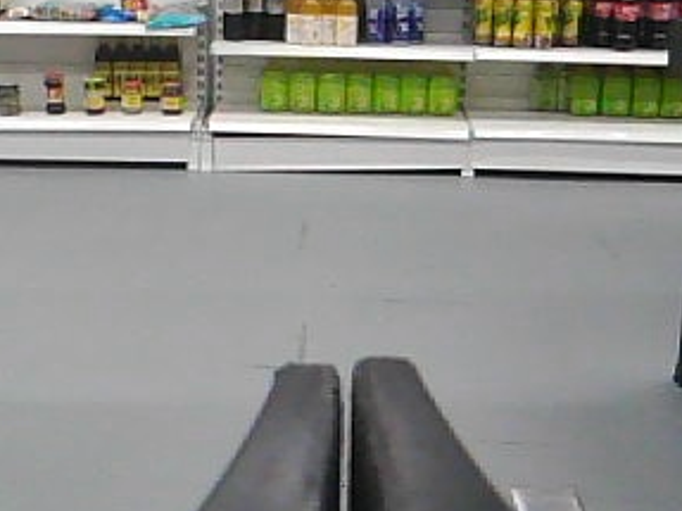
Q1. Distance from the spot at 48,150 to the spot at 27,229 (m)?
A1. 0.63

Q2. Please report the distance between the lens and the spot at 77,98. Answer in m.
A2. 4.03

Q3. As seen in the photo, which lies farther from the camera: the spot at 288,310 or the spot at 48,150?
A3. spot at 48,150

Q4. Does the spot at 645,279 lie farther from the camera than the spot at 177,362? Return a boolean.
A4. true

